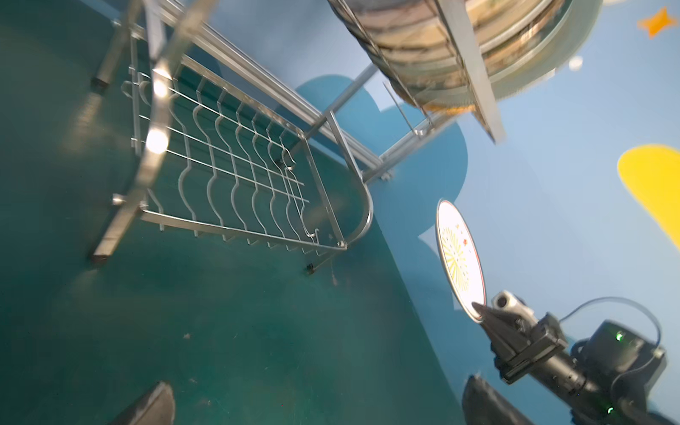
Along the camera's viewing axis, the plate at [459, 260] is 44.9 cm out.
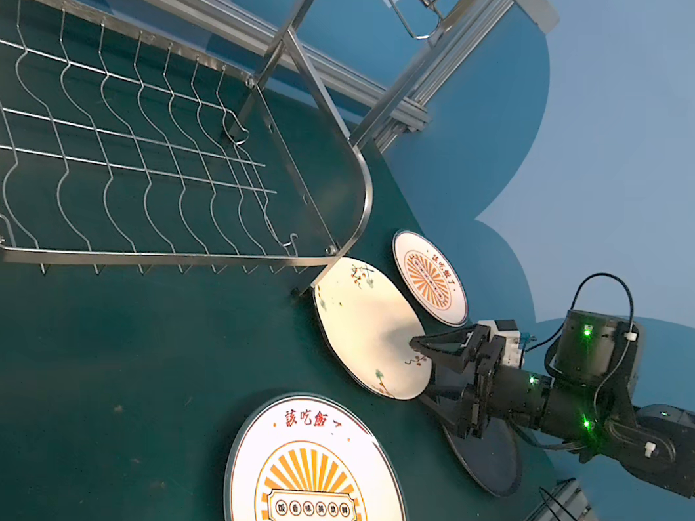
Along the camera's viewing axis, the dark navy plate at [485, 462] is 55.8 cm out.
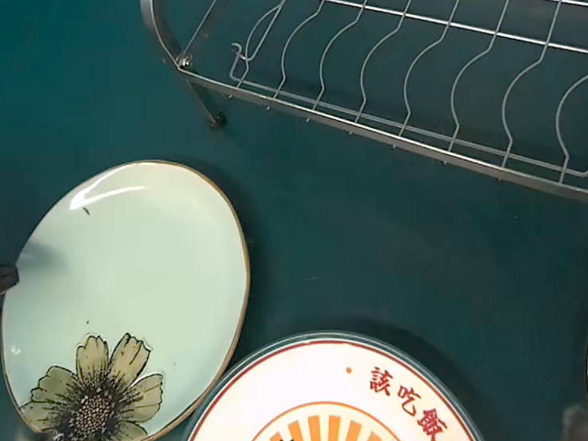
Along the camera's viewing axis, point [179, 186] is 42.8 cm out.
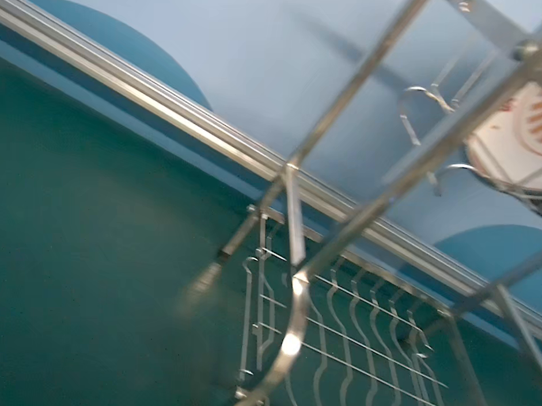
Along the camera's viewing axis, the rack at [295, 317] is 26.5 cm out.
